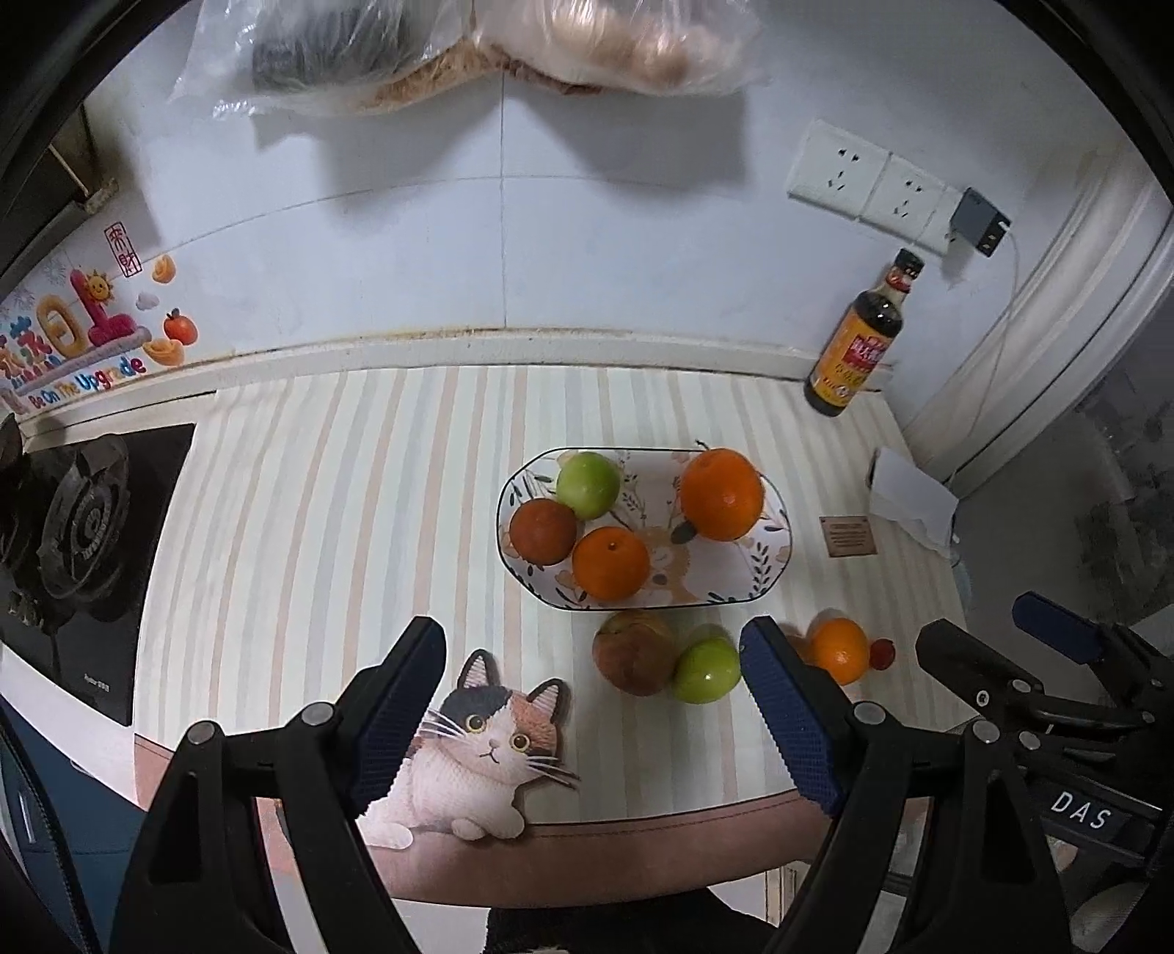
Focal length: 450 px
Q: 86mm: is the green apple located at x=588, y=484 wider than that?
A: no
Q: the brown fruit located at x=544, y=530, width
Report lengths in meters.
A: Best guess: 0.054m.
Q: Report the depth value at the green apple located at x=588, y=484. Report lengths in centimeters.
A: Its depth is about 37.1cm.
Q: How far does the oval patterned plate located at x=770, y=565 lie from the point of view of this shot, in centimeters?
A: That's 39.2cm.
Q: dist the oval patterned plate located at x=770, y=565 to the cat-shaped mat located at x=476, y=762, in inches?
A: I'd say 12.1in.
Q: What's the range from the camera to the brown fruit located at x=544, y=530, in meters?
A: About 0.347m from the camera.
